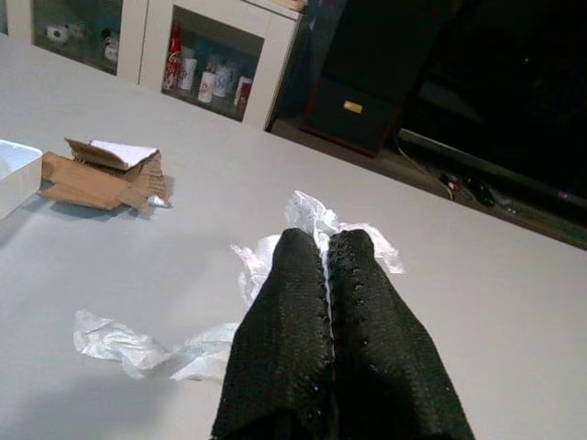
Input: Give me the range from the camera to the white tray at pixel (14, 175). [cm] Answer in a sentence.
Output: The camera is separated from the white tray at pixel (14, 175) by 26.9 cm.
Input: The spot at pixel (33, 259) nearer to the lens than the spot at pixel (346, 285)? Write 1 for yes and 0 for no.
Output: 0
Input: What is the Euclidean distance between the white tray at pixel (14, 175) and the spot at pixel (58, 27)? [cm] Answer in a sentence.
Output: The white tray at pixel (14, 175) and the spot at pixel (58, 27) sit about 98.8 cm from each other.
